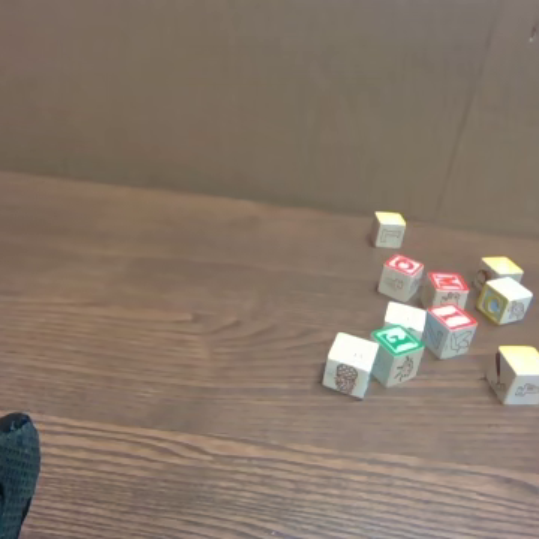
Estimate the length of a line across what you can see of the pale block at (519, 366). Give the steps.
Physical size ≈ 4.2 cm
Opposite edges: (519, 346), (519, 404)
Apparent size = 404 - 346 = 58 px
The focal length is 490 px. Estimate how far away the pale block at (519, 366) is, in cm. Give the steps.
Distance = focal length × physical size / apparent size = 490 × 4.2 / 58 = 35.5 cm
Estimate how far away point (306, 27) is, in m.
0.529
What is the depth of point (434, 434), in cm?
31.9
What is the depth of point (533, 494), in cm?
28.7
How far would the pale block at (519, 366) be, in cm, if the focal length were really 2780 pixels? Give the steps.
Distance = focal length × physical size / apparent size = 2780 × 4.2 / 58 = 201.3 cm
